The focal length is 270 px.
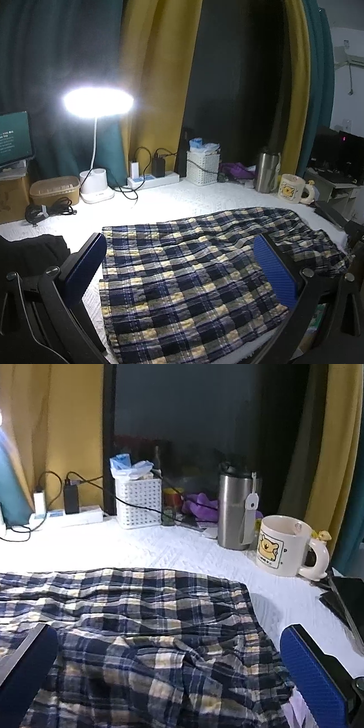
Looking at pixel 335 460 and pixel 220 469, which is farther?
pixel 335 460

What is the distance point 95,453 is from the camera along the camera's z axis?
586mm

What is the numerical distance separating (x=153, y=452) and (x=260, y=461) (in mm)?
341

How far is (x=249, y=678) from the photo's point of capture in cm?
21.1

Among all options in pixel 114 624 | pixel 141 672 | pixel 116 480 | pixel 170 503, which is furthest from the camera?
pixel 170 503

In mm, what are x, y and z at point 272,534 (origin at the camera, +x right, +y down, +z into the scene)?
(151, -19, 426)

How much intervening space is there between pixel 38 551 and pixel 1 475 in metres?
0.213

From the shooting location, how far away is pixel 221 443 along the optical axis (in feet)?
2.373

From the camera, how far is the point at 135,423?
0.621 metres

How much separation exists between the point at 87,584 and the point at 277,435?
701mm

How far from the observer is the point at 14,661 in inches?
2.73

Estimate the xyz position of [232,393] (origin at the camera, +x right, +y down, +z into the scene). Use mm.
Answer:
(149, -437, 663)

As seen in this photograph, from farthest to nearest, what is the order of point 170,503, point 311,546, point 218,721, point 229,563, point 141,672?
point 170,503
point 229,563
point 311,546
point 141,672
point 218,721

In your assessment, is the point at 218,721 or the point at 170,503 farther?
the point at 170,503

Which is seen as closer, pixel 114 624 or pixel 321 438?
pixel 114 624

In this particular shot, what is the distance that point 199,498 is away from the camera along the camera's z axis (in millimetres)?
600

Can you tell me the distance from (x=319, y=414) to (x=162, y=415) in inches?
18.01

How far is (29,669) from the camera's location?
0.074m

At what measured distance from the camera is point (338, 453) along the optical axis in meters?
0.605

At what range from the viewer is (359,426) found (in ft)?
1.914

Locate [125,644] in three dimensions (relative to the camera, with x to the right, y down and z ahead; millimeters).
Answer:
(-51, 90, 227)

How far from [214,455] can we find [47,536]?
0.501 m

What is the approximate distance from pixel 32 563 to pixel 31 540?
0.114 m
